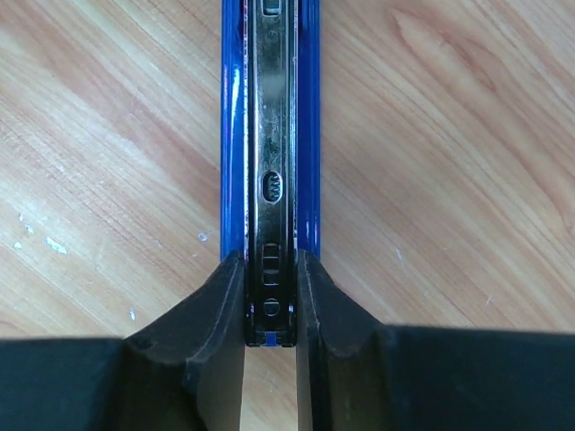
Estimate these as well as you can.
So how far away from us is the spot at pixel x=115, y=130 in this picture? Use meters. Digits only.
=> 0.151
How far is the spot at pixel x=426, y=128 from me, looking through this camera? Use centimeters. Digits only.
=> 16.2
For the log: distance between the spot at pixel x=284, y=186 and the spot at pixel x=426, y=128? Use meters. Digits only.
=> 0.065
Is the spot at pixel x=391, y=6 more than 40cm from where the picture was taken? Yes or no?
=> No
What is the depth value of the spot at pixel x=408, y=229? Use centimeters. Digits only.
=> 16.7
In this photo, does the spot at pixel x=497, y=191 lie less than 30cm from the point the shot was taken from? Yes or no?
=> Yes
